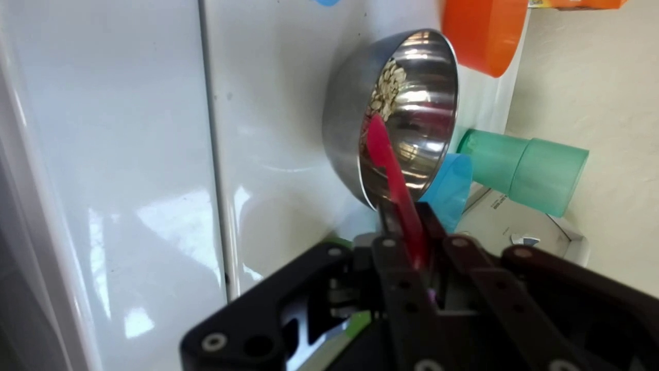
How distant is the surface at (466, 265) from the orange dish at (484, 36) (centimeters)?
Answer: 28.9
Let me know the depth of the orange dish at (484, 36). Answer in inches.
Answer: 13.2
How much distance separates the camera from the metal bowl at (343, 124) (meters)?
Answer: 0.216
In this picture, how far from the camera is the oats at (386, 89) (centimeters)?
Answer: 27.5
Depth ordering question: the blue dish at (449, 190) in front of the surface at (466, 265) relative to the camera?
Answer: No.
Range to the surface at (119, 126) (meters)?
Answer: 0.166
